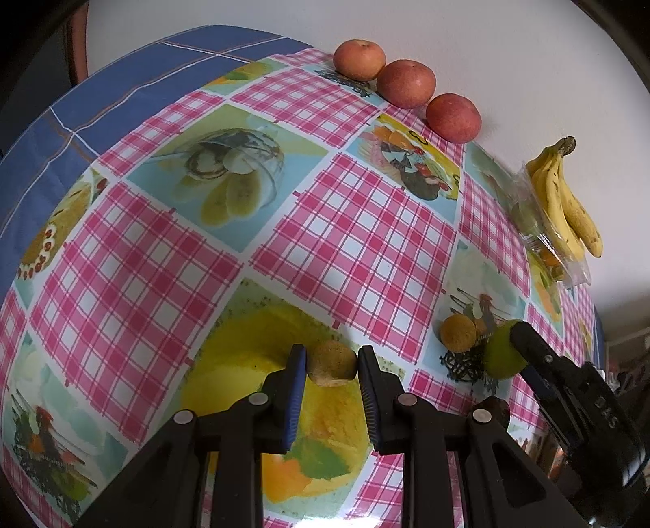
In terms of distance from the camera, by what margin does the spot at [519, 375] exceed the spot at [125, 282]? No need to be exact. 7 cm
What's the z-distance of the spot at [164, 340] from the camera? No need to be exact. 11 cm
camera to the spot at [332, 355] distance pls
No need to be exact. 11 cm
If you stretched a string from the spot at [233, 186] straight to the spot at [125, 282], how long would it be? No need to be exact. 9 cm
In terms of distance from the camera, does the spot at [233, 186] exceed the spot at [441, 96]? no
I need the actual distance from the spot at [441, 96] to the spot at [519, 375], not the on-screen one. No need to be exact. 34 cm
